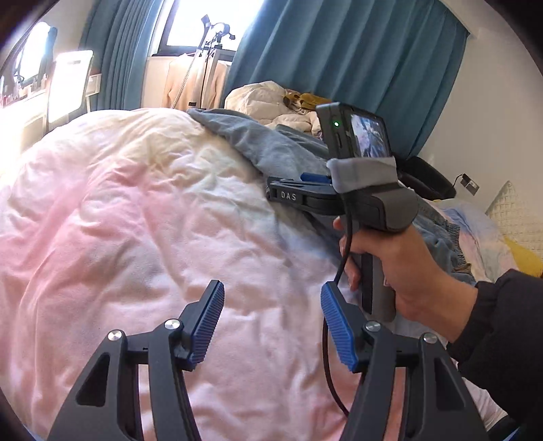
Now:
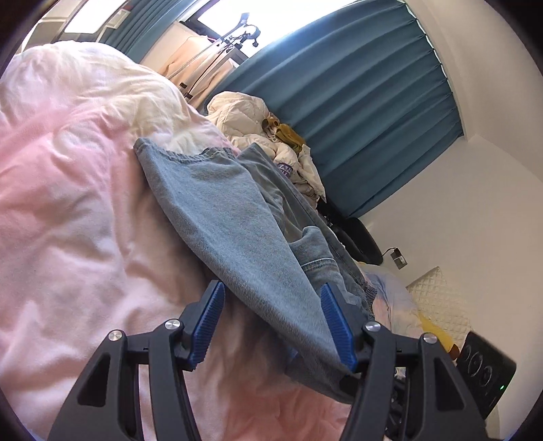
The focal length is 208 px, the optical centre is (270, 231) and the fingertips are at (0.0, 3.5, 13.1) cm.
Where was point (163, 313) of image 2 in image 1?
[231, 328]
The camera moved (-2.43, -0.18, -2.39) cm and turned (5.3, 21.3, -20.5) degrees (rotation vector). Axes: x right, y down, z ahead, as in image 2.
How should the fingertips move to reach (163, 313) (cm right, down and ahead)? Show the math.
In image 1: (231, 328)
Lens distortion: too large to triangulate
Depth by eye: about 15.0 cm
Right of the camera: about -9.2 cm
Down from the camera: about 7.0 cm
Offset = (right, down, depth) - fingertips = (-9.2, 7.0, 15.0) - (0.0, 3.5, 13.1) = (-9.2, 3.5, 1.9) cm
Between the fingers? no
